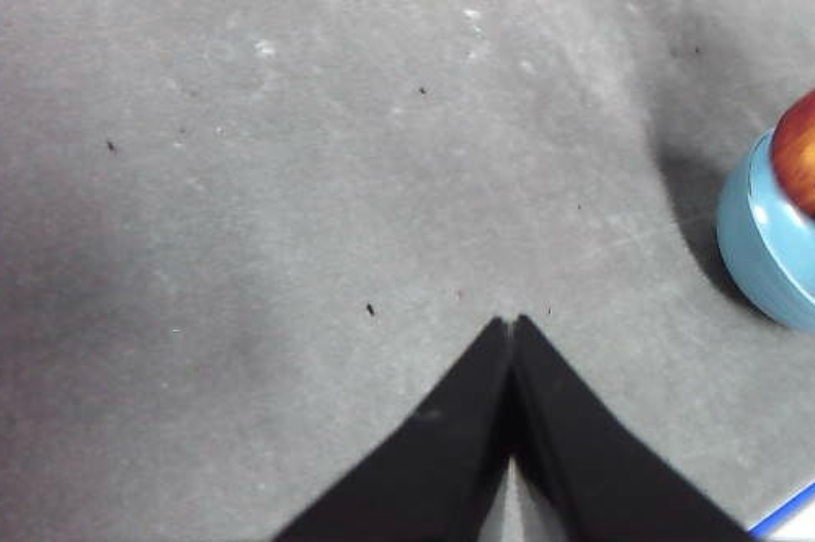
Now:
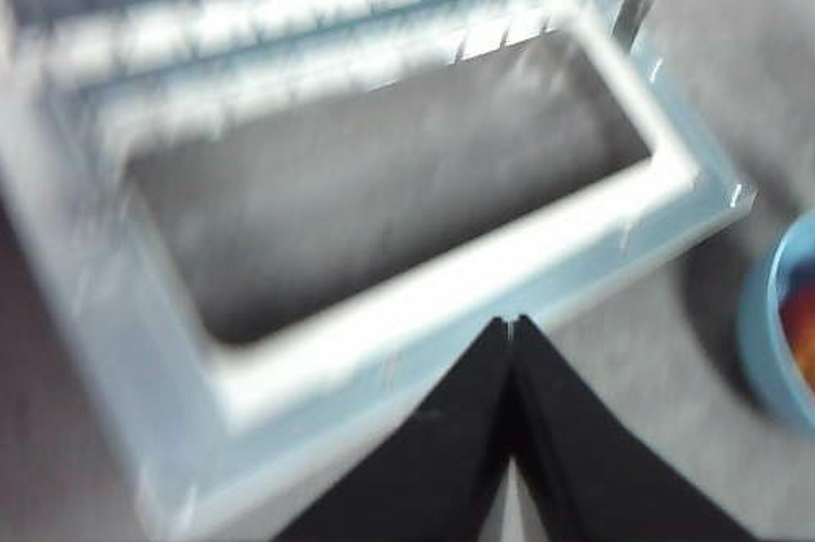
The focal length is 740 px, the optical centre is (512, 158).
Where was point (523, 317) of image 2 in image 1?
on the gripper
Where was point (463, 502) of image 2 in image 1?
on the gripper
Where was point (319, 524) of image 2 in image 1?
on the gripper
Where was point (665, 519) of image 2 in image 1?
on the gripper
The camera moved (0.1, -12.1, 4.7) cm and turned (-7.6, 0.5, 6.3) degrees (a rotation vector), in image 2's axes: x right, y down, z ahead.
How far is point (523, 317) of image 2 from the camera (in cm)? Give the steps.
Same point in image 1: it moves with the camera, so can't triangulate
Depth by eye: about 11.9 cm
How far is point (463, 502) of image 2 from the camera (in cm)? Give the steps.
Same point in image 1: it moves with the camera, so can't triangulate
Depth by eye: about 8.0 cm
